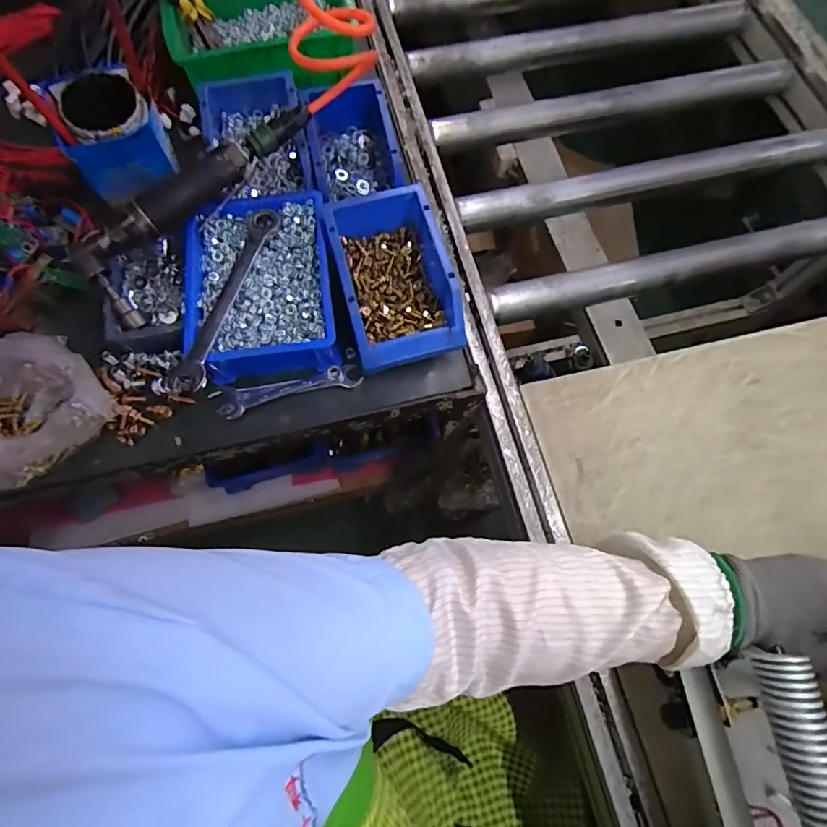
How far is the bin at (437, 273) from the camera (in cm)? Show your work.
Edges: (374, 193), (418, 361)
Physical size across the view ~ 19.0 cm
Apparent size = sqrt((418 - 374)**2 + (361 - 193)**2) = 174 px
Focal length ~ 470 px
Depth = focal length * physical size / apparent size = 470 * 19.0 / 174 = 51.3 cm
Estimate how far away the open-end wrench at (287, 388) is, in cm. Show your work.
Edges: (219, 407), (364, 379)
Physical size across the view ~ 15.7 cm
Apparent size = sqrt((364 - 219)**2 + (407 - 379)**2) = 148 px
Depth = focal length * physical size / apparent size = 470 * 15.7 / 148 = 49.9 cm
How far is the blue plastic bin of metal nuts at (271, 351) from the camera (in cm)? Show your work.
Edges: (262, 199), (262, 378)
Physical size across the view ~ 19.5 cm
Apparent size = 378 - 199 = 179 px
Depth = focal length * physical size / apparent size = 470 * 19.5 / 179 = 51.2 cm
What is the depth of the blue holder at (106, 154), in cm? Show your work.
Edges: (61, 78), (135, 197)
Physical size across the view ~ 15.2 cm
Apparent size = sqrt((135 - 61)**2 + (197 - 78)**2) = 140 px
Depth = focal length * physical size / apparent size = 470 * 15.2 / 140 = 51.0 cm
